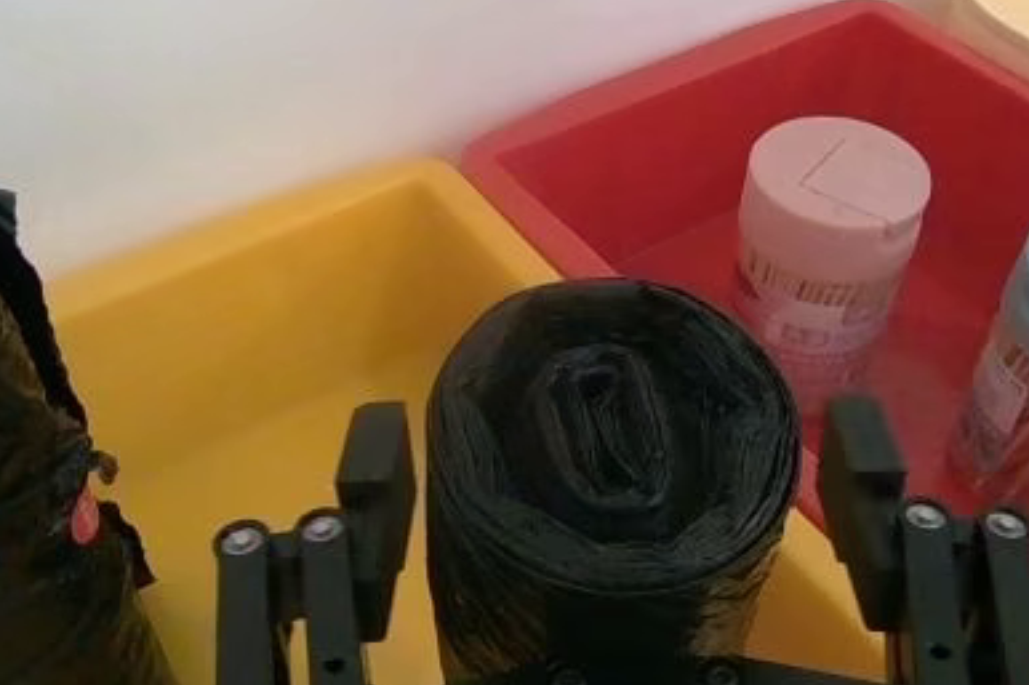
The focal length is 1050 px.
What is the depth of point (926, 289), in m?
0.382
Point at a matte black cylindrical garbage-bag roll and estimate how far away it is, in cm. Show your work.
Pixel: (609, 417)
Edge pixels: (427, 489), (798, 453)
Apparent size = √((798 − 427)² + (489 − 453)²) = 373 px
Real size ≈ 5.0 cm
Depth = focal length × real size ÷ apparent size = 1050 × 5.0 ÷ 373 = 14.1 cm
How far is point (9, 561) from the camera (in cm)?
17.0
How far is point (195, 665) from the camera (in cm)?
26.6
